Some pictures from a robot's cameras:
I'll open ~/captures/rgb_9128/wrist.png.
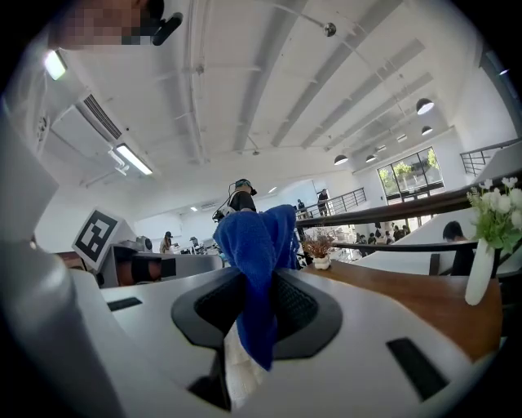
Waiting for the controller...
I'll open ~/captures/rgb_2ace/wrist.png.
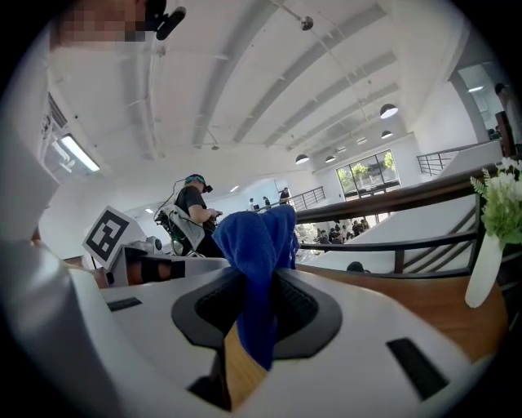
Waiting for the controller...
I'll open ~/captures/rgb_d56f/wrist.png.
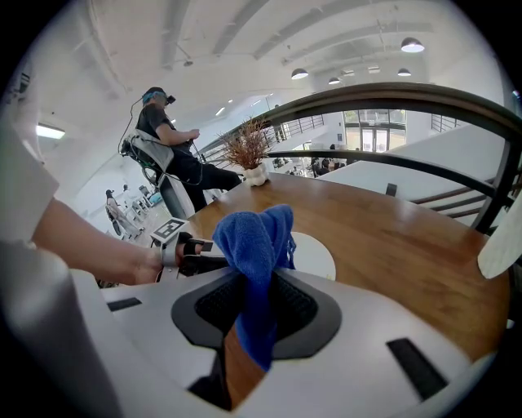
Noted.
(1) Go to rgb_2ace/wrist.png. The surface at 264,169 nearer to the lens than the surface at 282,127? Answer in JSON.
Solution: {"result": false}
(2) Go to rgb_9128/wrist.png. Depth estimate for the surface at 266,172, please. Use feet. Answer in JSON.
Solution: {"result_ft": 14.5}
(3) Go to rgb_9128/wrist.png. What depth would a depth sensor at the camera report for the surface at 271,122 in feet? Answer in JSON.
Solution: {"result_ft": 10.5}
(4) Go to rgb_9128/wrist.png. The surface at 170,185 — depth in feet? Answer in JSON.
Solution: {"result_ft": 10.8}
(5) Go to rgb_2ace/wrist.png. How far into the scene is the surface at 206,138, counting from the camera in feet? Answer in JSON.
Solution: {"result_ft": 11.2}
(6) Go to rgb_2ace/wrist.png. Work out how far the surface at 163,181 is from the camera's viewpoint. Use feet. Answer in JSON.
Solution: {"result_ft": 9.5}
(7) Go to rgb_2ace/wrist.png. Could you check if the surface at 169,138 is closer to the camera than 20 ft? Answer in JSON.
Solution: {"result": true}
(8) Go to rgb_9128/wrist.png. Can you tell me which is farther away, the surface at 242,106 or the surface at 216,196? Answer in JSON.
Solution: {"result": "surface at 216,196"}
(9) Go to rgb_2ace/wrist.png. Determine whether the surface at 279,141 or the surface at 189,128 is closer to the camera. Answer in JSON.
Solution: {"result": "surface at 189,128"}
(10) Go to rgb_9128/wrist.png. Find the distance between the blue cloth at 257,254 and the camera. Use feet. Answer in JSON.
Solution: {"result_ft": 0.3}
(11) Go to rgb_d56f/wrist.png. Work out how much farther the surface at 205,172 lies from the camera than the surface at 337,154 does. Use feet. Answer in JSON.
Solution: {"result_ft": 1.5}
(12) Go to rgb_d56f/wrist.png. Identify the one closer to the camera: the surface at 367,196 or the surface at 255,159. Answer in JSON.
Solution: {"result": "surface at 367,196"}
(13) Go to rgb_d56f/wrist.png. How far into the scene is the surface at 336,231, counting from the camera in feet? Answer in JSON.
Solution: {"result_ft": 0.8}
